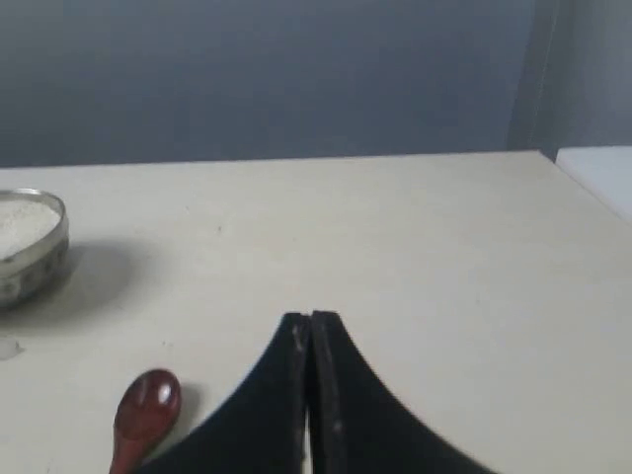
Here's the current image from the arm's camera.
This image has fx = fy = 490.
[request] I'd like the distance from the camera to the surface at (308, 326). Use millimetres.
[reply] about 106 mm
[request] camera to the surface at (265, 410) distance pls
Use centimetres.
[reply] about 7.5 cm
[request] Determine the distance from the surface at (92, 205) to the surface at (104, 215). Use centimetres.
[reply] about 3.1 cm
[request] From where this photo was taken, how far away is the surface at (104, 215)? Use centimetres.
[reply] about 55.8 cm
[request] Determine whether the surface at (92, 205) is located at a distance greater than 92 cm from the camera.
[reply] no
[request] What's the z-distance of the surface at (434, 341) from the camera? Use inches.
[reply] about 15.0 in
